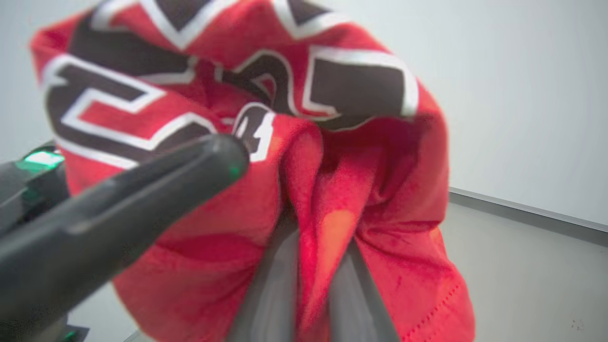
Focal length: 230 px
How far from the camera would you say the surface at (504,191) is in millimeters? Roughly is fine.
Roughly 624 millimetres
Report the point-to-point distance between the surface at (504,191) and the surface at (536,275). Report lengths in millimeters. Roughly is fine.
Roughly 214 millimetres
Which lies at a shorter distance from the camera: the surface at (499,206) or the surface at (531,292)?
The surface at (531,292)
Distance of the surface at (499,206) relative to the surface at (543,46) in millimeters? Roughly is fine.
Roughly 416 millimetres
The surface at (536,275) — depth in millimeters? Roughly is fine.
Roughly 536 millimetres
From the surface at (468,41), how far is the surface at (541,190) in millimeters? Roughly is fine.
Roughly 411 millimetres
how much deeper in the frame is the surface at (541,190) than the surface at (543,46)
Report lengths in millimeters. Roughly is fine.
Roughly 117 millimetres
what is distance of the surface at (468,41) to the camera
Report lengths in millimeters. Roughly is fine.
Roughly 527 millimetres
